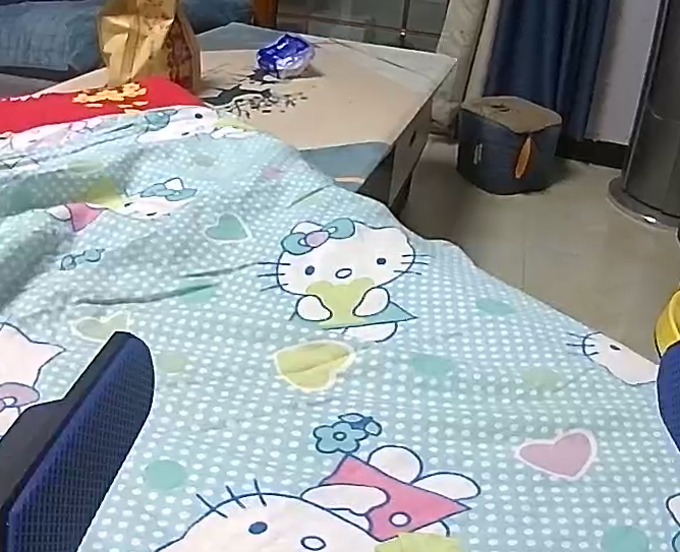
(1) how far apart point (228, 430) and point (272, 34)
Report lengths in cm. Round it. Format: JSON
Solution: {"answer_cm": 163}
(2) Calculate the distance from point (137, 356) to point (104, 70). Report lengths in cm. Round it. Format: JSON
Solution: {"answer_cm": 123}
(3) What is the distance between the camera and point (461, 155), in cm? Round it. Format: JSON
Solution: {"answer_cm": 198}
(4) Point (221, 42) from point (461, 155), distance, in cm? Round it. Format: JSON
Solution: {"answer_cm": 86}
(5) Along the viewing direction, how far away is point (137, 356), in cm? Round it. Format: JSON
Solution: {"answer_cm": 11}
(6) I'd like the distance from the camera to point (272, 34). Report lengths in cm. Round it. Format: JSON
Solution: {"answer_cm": 170}
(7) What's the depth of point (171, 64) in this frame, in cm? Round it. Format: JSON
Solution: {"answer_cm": 106}
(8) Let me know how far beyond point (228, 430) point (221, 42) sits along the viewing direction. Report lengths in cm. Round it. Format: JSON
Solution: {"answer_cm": 130}
